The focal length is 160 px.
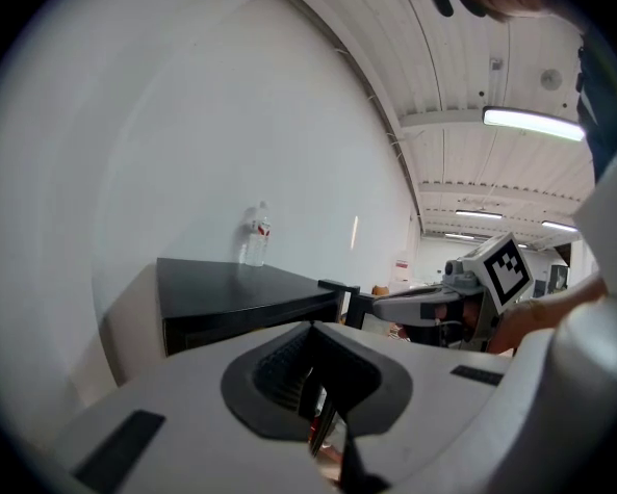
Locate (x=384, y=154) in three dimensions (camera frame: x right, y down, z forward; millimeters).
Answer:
(875, -1068, 1557)

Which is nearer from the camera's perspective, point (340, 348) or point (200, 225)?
point (340, 348)

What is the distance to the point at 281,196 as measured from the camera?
629mm

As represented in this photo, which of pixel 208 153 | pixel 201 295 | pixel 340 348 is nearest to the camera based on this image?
pixel 340 348

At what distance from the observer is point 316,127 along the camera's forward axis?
71.7cm

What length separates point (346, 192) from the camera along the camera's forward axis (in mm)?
1017

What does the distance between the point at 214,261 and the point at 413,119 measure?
7.677 ft

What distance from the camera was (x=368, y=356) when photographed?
61 millimetres

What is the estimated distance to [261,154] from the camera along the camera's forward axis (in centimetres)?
52.7

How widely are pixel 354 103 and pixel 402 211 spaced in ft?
6.637

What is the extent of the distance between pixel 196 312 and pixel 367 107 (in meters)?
1.884

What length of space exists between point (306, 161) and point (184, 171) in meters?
0.527

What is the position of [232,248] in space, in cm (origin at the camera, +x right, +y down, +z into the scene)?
(-25.9, 0.4, 50.5)

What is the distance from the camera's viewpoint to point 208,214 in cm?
42.8

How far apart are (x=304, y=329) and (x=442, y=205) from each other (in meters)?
5.144

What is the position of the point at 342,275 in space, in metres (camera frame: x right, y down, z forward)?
(0.250, 0.205, 1.119)

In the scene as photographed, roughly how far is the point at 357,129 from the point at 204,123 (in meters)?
1.131

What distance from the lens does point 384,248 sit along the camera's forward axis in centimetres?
184.2

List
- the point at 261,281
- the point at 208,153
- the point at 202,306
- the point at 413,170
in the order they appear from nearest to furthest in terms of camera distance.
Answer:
the point at 202,306 < the point at 261,281 < the point at 208,153 < the point at 413,170

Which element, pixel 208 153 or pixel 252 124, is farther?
pixel 252 124

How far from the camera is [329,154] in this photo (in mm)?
824

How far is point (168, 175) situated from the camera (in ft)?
1.038

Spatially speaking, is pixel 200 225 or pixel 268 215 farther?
pixel 268 215
